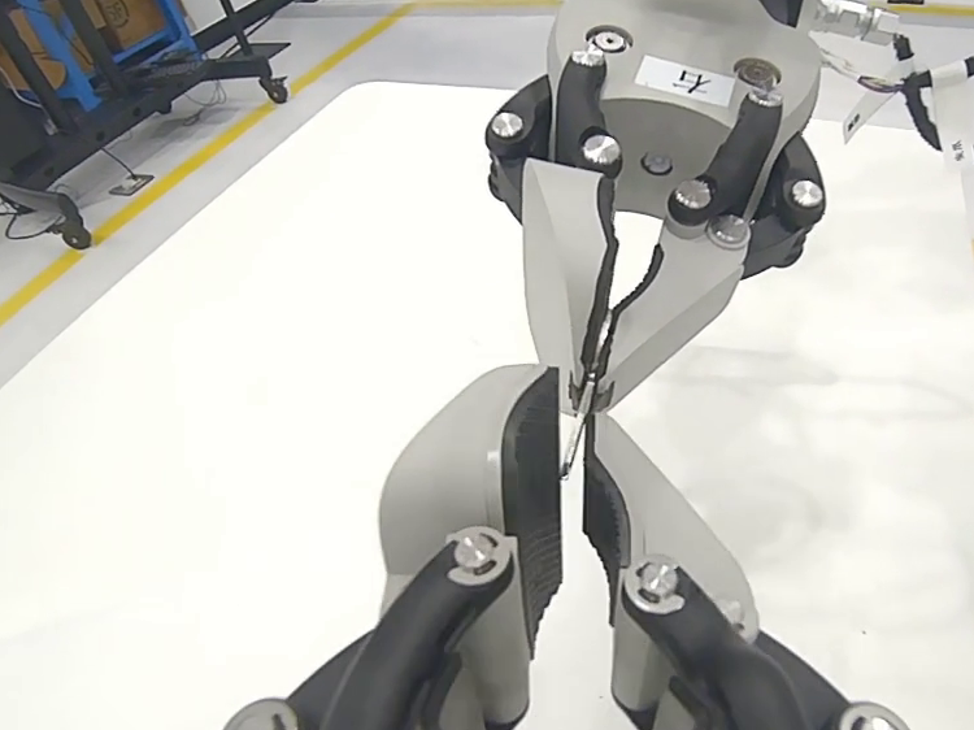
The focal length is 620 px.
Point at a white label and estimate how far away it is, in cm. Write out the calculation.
Pixel: (666, 75)
Edge pixels: (639, 70), (731, 93)
Apparent span = √((731 - 639)² + (93 - 70)²) = 95 px
Real span ≈ 2.4 cm
Distance from the camera = focal length · real span / apparent span = 620 · 2.4 / 95 = 15.7 cm
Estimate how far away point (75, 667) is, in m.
0.276
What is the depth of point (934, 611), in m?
0.271
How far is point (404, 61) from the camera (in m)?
2.596
